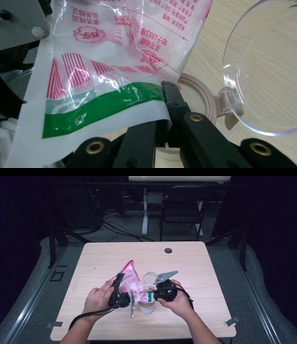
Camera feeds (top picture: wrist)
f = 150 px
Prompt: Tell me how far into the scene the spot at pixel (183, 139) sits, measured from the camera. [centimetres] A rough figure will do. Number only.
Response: 7

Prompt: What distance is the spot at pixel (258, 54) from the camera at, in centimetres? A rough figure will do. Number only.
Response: 27

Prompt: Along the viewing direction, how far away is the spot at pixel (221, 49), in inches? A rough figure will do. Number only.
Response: 11

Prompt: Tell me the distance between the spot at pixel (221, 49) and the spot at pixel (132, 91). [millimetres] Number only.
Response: 256

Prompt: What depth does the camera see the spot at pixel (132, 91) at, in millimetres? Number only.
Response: 87

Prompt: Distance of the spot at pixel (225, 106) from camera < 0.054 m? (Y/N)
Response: N

